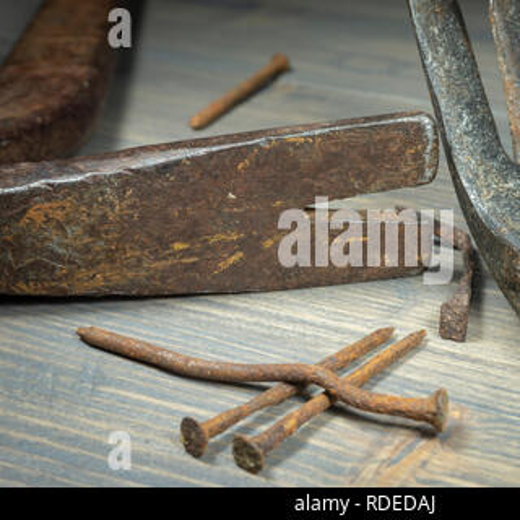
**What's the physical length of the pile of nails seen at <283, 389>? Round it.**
7cm

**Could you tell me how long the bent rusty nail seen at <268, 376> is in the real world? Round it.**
7cm

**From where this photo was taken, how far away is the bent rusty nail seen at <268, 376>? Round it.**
26cm

